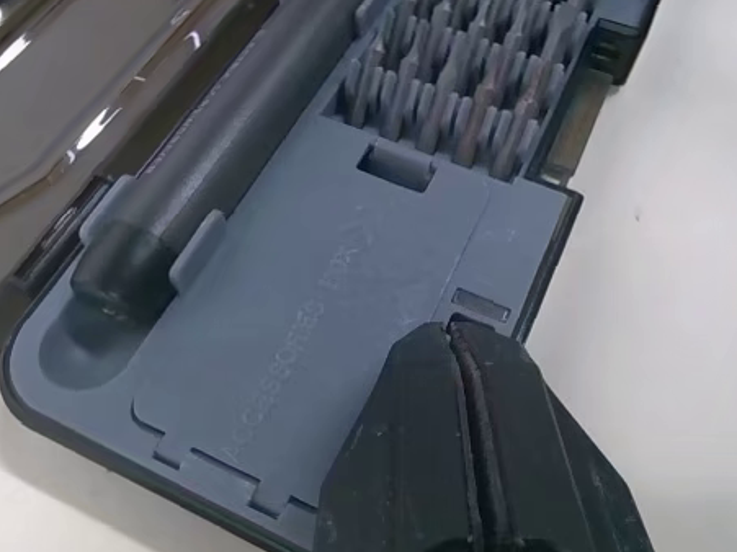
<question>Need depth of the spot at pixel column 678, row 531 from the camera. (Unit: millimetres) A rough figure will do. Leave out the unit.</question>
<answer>108</answer>
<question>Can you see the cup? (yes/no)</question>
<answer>No</answer>
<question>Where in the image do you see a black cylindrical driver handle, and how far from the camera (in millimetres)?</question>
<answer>column 260, row 98, 124 mm</answer>
